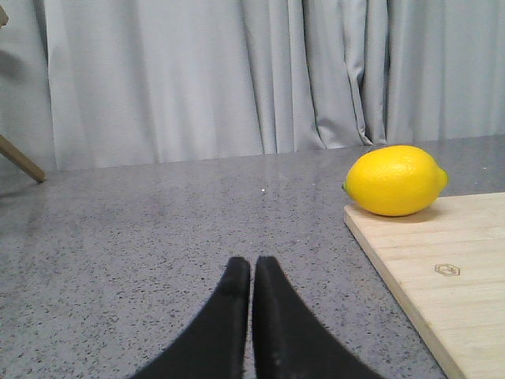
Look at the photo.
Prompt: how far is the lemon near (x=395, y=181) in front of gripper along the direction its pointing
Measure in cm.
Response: Approximately 22.2 centimeters.

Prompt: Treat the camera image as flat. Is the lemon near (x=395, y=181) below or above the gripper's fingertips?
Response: Above.

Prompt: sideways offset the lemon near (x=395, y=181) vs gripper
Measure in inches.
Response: Right 5.1 inches.

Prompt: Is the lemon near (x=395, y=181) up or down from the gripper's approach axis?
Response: Down.

